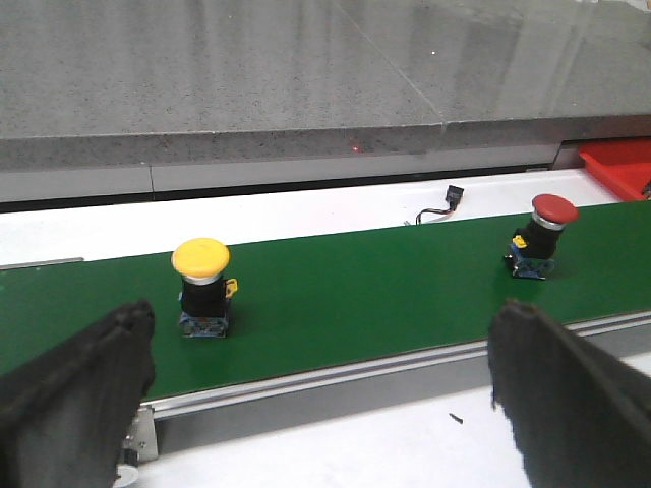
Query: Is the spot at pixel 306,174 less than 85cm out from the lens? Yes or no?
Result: yes
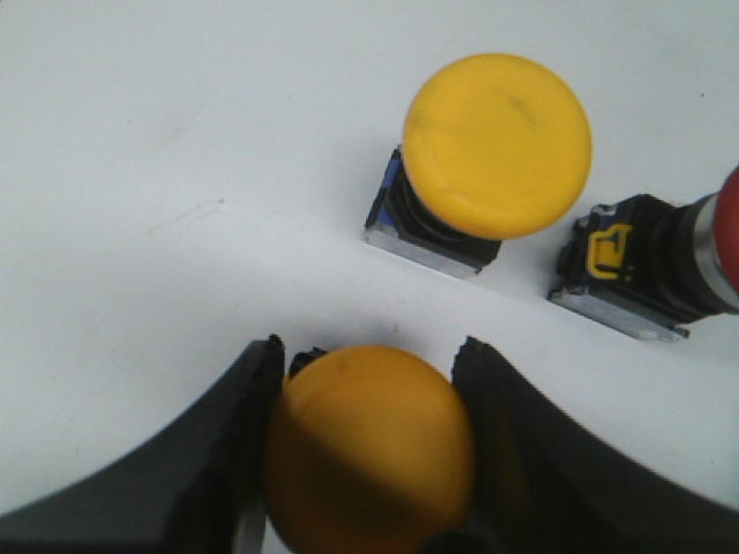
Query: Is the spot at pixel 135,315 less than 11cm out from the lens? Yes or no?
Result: no
